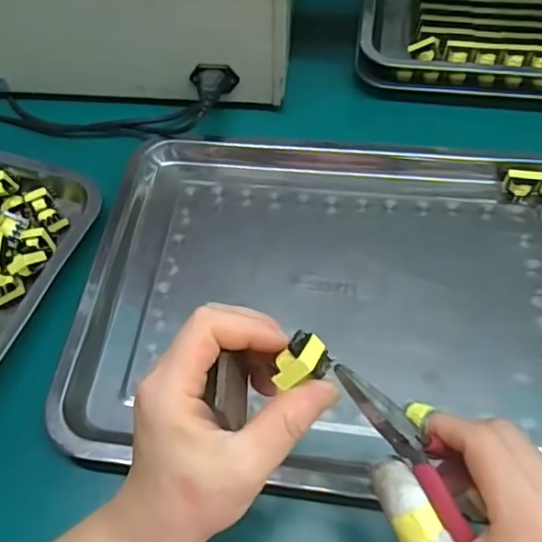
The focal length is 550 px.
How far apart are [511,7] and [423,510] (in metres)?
0.500

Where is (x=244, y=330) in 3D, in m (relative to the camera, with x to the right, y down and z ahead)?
(-0.012, 0.026, 0.244)

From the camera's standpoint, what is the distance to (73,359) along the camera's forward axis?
0.376 meters

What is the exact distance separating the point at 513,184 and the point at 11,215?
415 millimetres

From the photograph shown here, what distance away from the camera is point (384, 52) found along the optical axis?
54.0 cm

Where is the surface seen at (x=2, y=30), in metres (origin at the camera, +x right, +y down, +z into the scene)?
(-0.258, -0.231, 0.495)

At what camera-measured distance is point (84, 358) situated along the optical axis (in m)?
0.381

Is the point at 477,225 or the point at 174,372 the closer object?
the point at 174,372

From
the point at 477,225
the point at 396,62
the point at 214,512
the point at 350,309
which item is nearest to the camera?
the point at 214,512

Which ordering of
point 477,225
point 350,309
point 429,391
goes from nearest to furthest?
point 429,391
point 350,309
point 477,225

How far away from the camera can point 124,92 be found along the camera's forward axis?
0.530 metres

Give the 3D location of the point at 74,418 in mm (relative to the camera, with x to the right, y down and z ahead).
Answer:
(-131, 97, 360)

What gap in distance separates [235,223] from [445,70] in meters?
0.256

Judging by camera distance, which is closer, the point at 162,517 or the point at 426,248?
the point at 162,517

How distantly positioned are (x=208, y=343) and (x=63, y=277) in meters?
0.218

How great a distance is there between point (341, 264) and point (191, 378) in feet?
0.766

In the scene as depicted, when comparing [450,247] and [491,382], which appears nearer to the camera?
[491,382]

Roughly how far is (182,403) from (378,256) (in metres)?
0.259

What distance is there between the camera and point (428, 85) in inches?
21.60

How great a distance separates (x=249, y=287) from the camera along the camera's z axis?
0.428m

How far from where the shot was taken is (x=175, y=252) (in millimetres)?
447

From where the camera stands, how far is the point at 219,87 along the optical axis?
0.491 meters

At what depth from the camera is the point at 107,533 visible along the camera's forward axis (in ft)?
0.796
